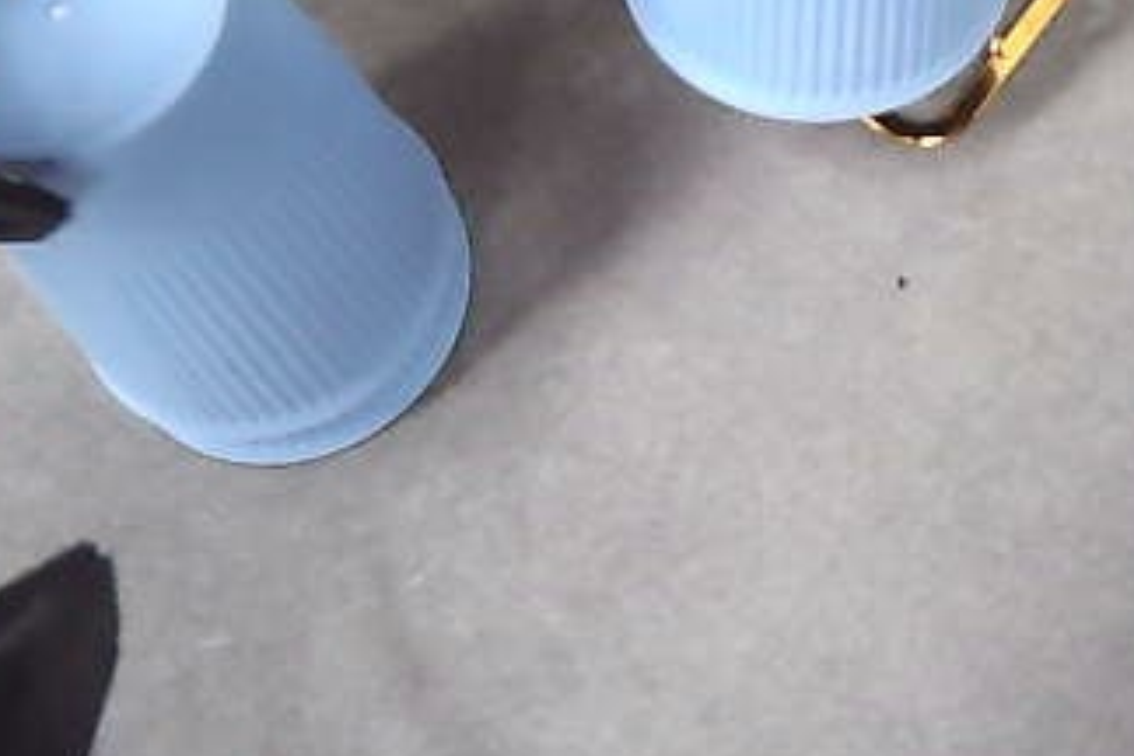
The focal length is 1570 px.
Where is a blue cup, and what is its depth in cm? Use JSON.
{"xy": [253, 271], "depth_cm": 27.8}
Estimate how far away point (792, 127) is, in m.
0.366
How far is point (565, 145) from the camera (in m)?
0.370
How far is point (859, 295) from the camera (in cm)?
34.9
